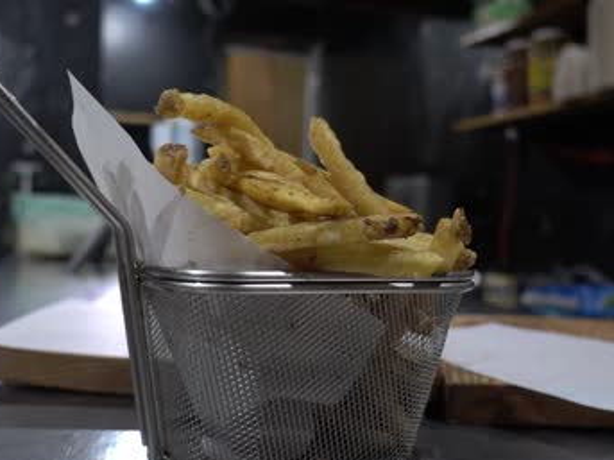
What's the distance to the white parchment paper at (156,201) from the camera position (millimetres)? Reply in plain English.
Looking through the camera, the white parchment paper at (156,201) is about 316 mm away.
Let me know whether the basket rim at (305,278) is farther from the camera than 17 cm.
Yes
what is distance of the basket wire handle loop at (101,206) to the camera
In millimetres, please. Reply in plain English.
Measured from the camera, the basket wire handle loop at (101,206) is 300 mm away.
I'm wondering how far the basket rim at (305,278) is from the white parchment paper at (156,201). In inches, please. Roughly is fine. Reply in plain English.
The actual distance between the white parchment paper at (156,201) and the basket rim at (305,278) is close to 2 in.
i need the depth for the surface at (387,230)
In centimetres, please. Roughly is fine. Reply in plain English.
The estimated depth of the surface at (387,230) from the camera is 30 cm.
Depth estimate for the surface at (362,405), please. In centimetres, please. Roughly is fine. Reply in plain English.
Relative to the camera, the surface at (362,405) sits at a depth of 32 cm.
